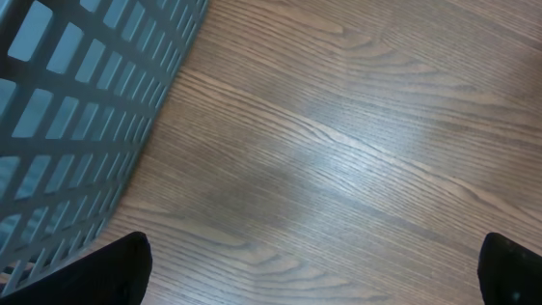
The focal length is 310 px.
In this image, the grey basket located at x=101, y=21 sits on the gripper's left.
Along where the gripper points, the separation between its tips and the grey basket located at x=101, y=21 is 118mm.
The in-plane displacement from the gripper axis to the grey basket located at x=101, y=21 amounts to 119mm to the left and 55mm up.
